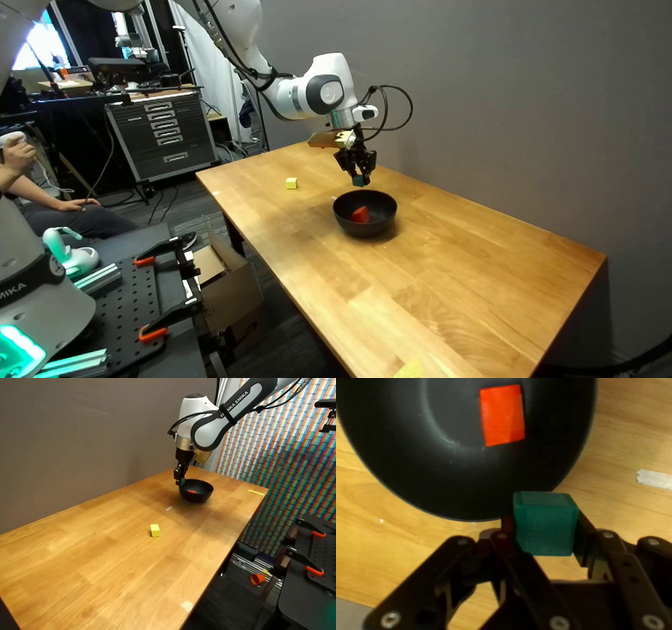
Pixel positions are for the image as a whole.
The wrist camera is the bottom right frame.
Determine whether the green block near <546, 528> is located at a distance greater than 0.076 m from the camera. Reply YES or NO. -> YES
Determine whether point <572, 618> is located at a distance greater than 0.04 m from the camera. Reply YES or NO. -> YES
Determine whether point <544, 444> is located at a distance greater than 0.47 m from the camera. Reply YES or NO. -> NO
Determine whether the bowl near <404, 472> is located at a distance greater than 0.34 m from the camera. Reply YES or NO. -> NO
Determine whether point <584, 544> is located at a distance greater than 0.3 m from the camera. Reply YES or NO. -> NO
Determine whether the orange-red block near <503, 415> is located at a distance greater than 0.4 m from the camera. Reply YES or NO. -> NO
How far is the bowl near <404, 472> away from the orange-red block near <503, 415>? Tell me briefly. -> About 0.10 m.
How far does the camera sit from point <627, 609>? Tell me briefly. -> Its depth is about 0.07 m.
